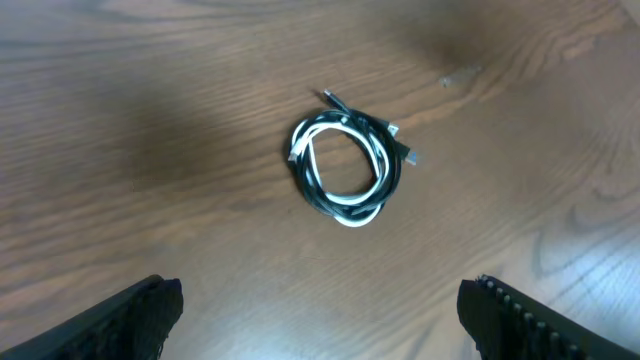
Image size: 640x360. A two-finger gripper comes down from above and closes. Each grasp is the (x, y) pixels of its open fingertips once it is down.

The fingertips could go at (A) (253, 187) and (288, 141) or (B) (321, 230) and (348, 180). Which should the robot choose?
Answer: B

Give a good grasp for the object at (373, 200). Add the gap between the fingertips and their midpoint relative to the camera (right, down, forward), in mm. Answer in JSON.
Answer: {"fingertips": [[342, 151], [350, 105]], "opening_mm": 57, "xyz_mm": [26, -56, 349]}

